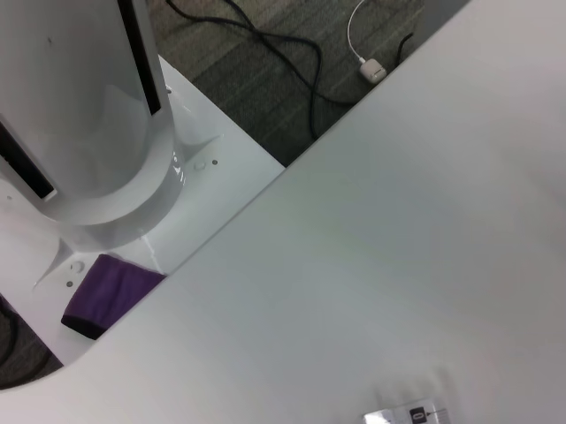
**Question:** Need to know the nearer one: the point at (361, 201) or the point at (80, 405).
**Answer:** point at (80, 405)

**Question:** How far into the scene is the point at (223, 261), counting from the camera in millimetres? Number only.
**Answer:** 214

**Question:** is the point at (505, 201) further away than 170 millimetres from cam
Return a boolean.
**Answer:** true

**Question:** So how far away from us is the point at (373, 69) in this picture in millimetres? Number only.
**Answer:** 1151

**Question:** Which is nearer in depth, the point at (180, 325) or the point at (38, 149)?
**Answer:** point at (180, 325)

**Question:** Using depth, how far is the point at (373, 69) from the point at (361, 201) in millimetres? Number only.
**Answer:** 983

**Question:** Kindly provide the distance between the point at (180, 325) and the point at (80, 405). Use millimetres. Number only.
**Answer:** 43

